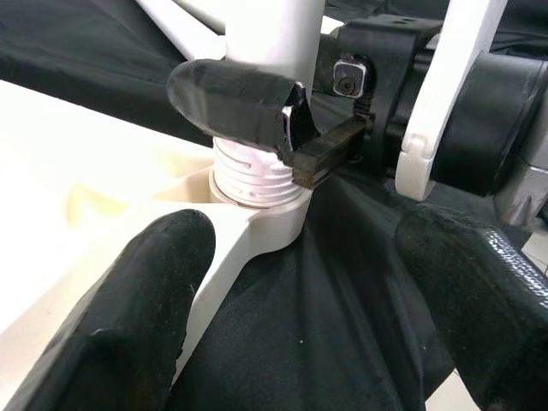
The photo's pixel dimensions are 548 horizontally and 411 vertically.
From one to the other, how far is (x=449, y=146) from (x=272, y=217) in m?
0.082

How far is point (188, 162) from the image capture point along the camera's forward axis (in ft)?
0.688

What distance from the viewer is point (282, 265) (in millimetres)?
170

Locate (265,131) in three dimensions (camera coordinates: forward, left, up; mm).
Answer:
(105, 4, 22)

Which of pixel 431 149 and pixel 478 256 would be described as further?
pixel 431 149

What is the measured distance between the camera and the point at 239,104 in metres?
0.107

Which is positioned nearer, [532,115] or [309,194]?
[532,115]

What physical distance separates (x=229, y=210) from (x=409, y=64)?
9.5 centimetres

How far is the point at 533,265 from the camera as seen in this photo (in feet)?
0.208

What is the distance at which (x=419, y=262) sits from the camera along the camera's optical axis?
0.086 m

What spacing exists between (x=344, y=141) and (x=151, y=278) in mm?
74

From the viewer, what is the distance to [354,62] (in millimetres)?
114

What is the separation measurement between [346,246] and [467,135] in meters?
0.095

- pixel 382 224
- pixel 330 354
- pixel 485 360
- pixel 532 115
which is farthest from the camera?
pixel 382 224

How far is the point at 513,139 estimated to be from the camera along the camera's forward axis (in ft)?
0.319

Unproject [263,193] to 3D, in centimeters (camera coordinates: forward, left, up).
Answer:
(15.5, 0.7, 0.5)

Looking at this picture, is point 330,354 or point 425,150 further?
point 330,354

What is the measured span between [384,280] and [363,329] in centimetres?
3.0

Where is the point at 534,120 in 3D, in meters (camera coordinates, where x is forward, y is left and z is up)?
(0.096, -0.070, 0.023)

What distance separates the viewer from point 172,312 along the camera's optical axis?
6.9 cm

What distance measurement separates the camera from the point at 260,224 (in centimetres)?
16.3

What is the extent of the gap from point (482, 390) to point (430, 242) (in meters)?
0.031

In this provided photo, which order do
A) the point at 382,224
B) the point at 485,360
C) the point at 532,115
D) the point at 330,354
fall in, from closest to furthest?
the point at 485,360 → the point at 532,115 → the point at 330,354 → the point at 382,224
